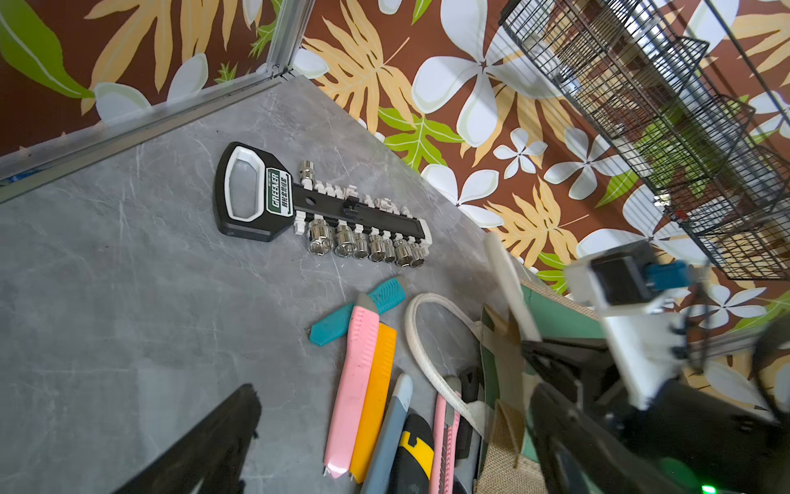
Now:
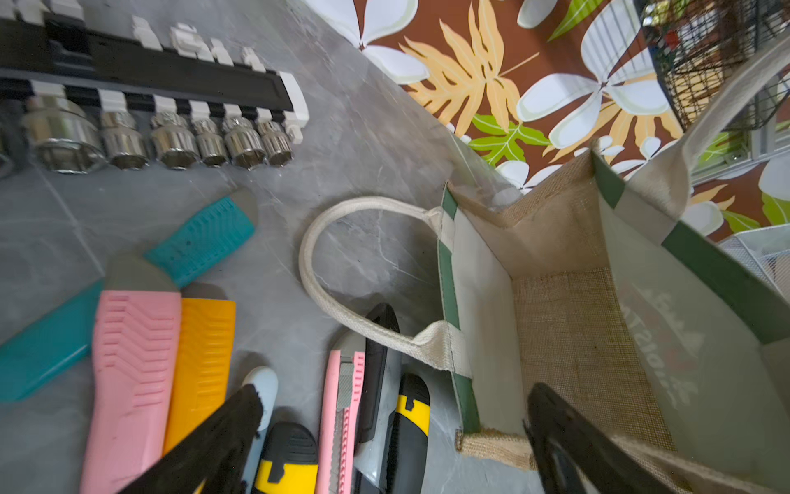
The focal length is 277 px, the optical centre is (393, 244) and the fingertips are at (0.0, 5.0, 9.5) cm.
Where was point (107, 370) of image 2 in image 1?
[354, 341]
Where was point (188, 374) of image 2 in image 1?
[377, 360]
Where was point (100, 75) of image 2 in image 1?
[357, 218]
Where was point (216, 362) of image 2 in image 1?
[387, 360]
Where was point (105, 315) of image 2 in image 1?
[355, 317]
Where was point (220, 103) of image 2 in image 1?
[394, 232]
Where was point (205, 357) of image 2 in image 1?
[384, 355]
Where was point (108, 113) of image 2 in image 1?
[357, 233]
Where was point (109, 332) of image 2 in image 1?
[356, 325]
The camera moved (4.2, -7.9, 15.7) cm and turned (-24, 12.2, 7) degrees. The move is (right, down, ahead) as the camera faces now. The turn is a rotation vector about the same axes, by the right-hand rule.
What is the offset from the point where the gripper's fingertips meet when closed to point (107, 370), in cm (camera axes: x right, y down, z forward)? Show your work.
Same point in image 1: (354, 341)
Lens distortion: small
Corrected for the turn = (354, 341) rotated by (24, -12.2, -7) degrees = (300, 230)
Parallax in x = 300 - 107 = 193 px
Pixels from centre = 300 - 393 = -93 px
Depth = (focal length * move right - pixels from centre * move ahead) / parallax = (277 * 4.2 - (-93) * 15.7) / 193 = (1163.4 - (-1460.1)) / 193 = 2623.5 / 193 = 13.6 cm
Right of the camera ≈ -14.1 cm
Down from the camera ≈ 5.8 cm
From the fingertips = (right, down, depth) - fingertips = (-14.1, 5.8, 13.6) - (0.0, 5.0, 9.5) = (-14.1, 0.8, 4.1) cm
Would the fingertips close on that exact spot? no
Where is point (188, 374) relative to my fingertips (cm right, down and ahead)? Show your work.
Same point in image 1: (377, 360)
Lens distortion: small
Corrected for the turn = (377, 360) rotated by (24, -12.2, -7) degrees = (326, 244)
Parallax in x = 326 - 188 = 138 px
Pixels from centre = 326 - 393 = -67 px
Depth = (focal length * move right - pixels from centre * move ahead) / parallax = (277 * 4.2 - (-67) * 15.7) / 138 = (1163.4 - (-1051.9)) / 138 = 2215.3 / 138 = 16.1 cm
Right of the camera ≈ -12.0 cm
Down from the camera ≈ 7.1 cm
From the fingertips = (right, down, depth) - fingertips = (-12.0, 7.1, 16.1) - (0.0, 5.0, 9.5) = (-12.0, 2.1, 6.6) cm
Would the fingertips close on that exact spot? no
